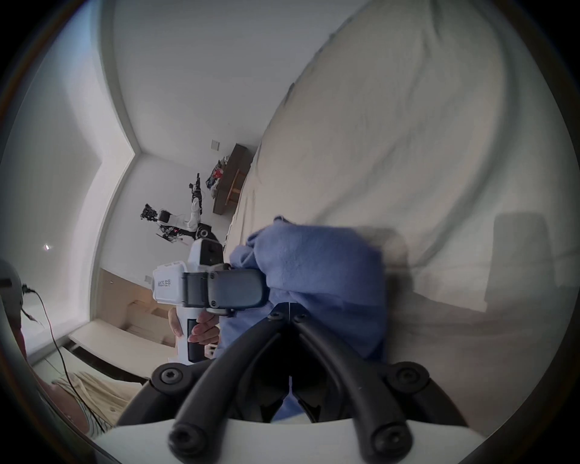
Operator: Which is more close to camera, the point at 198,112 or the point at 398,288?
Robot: point at 398,288
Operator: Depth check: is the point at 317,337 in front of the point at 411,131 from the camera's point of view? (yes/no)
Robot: Yes
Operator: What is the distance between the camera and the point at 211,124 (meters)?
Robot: 1.463
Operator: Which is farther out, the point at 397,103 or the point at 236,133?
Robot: point at 236,133
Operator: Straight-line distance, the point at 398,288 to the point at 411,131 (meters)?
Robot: 0.132
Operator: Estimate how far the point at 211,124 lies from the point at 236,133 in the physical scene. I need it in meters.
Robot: 0.296
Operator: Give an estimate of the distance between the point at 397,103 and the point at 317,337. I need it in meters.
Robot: 0.220
